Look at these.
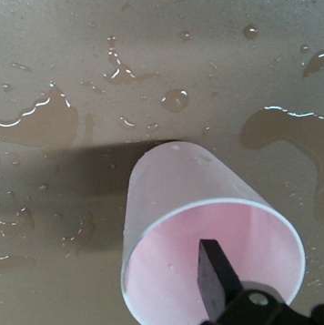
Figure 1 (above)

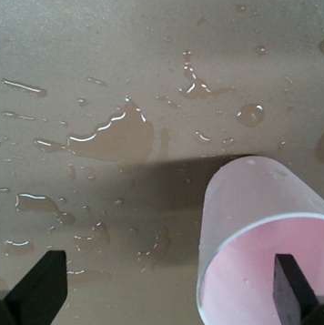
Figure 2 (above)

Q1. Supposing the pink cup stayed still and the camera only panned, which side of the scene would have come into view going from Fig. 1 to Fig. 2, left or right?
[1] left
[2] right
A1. 1

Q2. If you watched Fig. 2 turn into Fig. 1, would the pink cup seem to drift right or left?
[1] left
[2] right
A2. 1

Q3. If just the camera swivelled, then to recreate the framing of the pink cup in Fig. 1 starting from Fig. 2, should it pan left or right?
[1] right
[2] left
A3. 1

